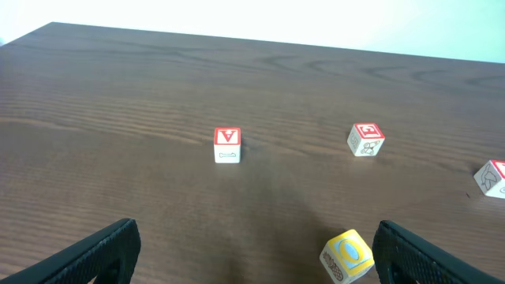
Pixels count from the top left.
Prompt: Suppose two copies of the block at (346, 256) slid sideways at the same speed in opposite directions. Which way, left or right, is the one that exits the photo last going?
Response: Left.

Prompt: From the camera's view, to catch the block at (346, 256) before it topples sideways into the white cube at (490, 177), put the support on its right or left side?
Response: Right.

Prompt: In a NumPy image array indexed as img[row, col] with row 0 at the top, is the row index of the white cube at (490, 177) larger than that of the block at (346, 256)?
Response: No.

